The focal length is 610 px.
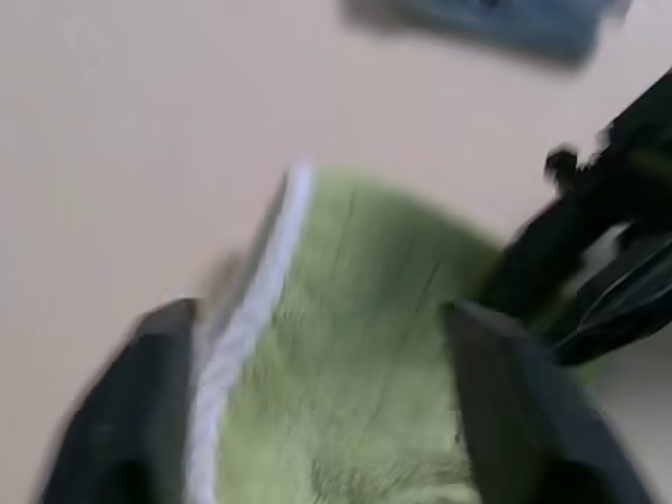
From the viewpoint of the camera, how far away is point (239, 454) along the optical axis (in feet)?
0.597

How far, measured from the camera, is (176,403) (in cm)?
9.5

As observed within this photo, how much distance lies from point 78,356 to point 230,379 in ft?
0.239

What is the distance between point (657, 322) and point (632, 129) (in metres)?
0.067

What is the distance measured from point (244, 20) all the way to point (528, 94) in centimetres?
17.8

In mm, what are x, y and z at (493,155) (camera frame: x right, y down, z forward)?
(80, -49, 323)

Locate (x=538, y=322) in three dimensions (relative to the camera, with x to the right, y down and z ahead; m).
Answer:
(0.073, 0.026, 0.226)

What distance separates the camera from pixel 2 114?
11.71 inches

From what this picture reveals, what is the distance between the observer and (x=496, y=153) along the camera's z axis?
12.78 inches

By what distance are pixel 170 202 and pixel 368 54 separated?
0.171 m

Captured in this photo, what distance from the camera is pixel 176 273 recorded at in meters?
0.244

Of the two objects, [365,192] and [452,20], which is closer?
[365,192]

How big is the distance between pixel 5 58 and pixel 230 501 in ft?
0.934

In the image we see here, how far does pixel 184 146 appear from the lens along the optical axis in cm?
29.8

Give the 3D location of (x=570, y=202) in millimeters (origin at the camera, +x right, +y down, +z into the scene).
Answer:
(83, -17, 227)

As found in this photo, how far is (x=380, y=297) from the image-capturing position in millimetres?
222

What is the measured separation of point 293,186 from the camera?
212mm

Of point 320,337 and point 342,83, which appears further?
point 342,83

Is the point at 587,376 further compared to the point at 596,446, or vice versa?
the point at 587,376

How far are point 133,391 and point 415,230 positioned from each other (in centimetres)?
15.8

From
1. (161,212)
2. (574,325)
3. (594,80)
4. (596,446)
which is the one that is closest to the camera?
(596,446)

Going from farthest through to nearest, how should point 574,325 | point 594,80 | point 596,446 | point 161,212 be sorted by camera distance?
point 594,80
point 161,212
point 574,325
point 596,446

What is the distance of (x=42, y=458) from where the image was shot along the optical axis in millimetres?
186
